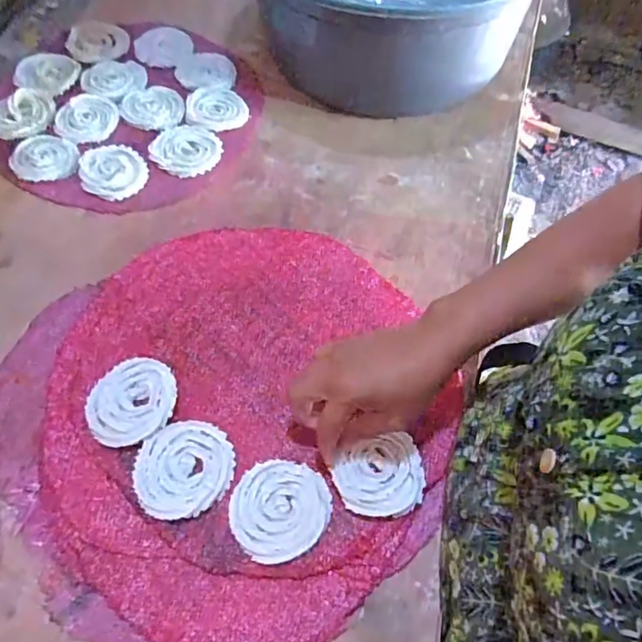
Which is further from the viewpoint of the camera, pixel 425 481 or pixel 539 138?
pixel 539 138

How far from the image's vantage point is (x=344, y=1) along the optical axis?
0.514m

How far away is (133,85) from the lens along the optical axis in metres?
0.695

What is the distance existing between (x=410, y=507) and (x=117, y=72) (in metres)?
0.650

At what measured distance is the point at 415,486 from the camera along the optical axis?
43.2cm

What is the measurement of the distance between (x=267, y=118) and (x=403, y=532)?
51.4 cm

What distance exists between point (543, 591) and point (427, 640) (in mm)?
169

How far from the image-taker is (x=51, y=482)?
1.461ft

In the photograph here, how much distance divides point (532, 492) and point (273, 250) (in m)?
0.364

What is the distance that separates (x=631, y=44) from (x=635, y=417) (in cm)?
239.5

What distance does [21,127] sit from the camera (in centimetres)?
65.0

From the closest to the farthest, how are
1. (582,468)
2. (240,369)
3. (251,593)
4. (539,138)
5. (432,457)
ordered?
1. (582,468)
2. (251,593)
3. (432,457)
4. (240,369)
5. (539,138)

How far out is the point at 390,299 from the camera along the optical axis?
532 millimetres

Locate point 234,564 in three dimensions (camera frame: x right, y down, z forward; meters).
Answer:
(-0.065, 0.188, 0.413)

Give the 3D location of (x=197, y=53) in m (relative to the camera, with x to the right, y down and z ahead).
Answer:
(-0.166, -0.368, 0.734)

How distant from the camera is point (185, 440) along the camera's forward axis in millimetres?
455

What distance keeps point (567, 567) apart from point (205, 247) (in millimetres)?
443

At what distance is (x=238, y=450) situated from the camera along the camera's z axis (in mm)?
454

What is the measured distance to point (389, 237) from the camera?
1.914 ft

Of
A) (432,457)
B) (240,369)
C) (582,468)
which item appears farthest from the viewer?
(240,369)

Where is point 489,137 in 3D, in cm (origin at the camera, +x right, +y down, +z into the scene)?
(22.0, -23.7, 67.0)

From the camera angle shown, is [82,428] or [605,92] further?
[605,92]
